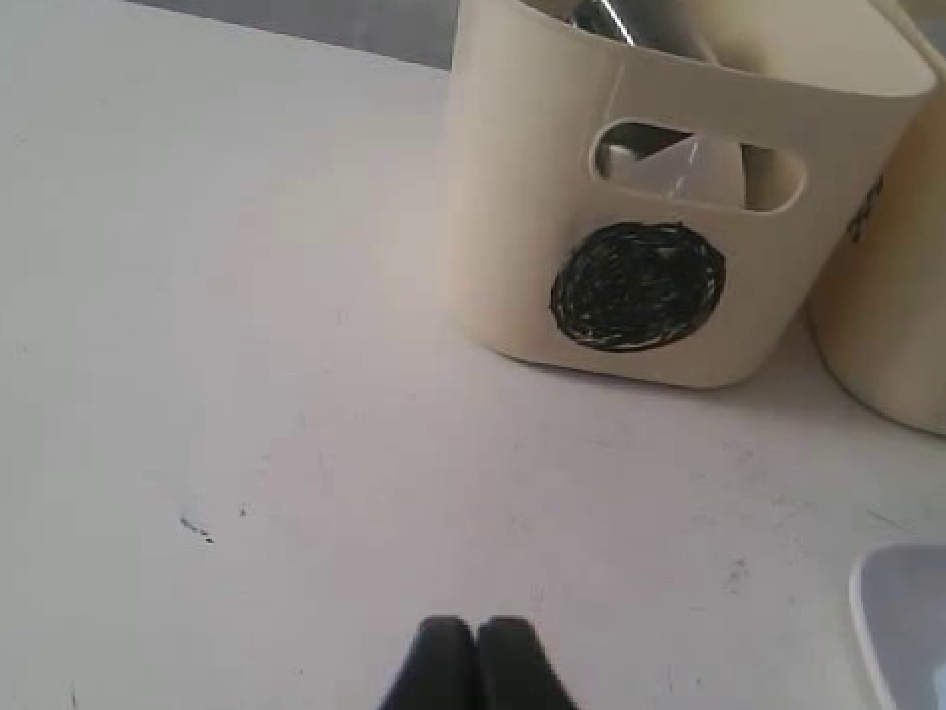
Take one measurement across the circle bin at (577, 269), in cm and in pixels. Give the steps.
True size ≈ 15.7 cm
Edges: (448, 186), (868, 186)
Size in pixels = 868 - 448 = 420 px
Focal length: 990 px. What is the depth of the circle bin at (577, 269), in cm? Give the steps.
Distance from the camera = focal length · true size / size in pixels = 990 · 15.7 / 420 = 37.0 cm
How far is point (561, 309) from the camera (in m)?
0.393
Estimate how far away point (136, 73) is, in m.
0.582
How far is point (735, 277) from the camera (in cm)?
38.5
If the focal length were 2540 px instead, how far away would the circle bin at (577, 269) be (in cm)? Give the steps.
Distance from the camera = focal length · true size / size in pixels = 2540 · 15.7 / 420 = 94.9 cm
